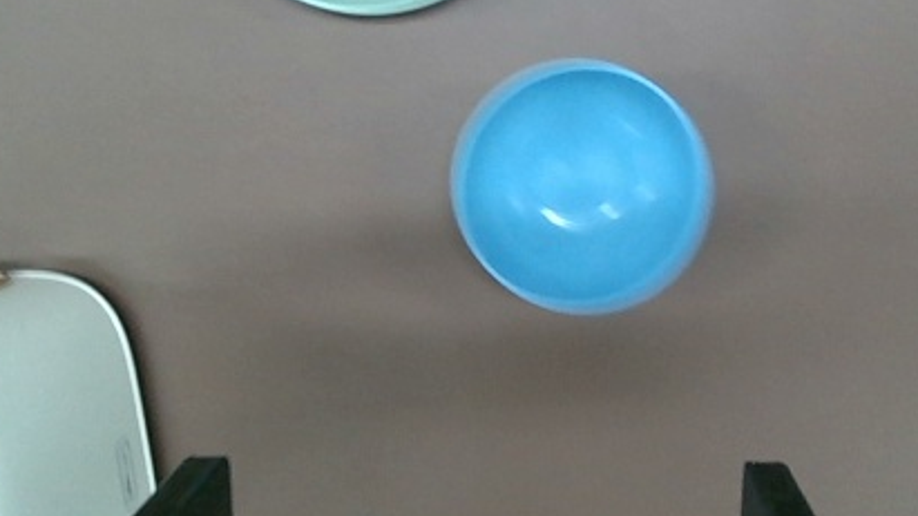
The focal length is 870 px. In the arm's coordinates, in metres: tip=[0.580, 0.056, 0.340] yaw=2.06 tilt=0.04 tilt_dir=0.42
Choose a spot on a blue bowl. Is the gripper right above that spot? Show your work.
Blue bowl: pixel (579, 182)
Spot straight below the gripper: (529, 182)
Error right in the picture ≈ 0.029 m
Error up in the picture ≈ -0.001 m
Picture right, in the arm's axes = (cos(yaw), sin(yaw)) = (cos(2.06), sin(2.06)) = (-0.470, 0.883)
Picture up, in the arm's axes = (-sin(yaw), cos(yaw)) = (-0.883, -0.470)
Move = error right * picture right + error up * picture up = 0.029 * (-0.470, 0.883) + (-0.001) * (-0.883, -0.470) = (-0.013, 0.026) m
Goal = tip + move = (0.580, 0.056) + (-0.013, 0.026) = (0.567, 0.082) m
Distance to move = sqrt((-0.013)^2 + 0.026^2) = 0.029 m
Lined up (within 0.02 m)? 0.029 >= 0.02, so no
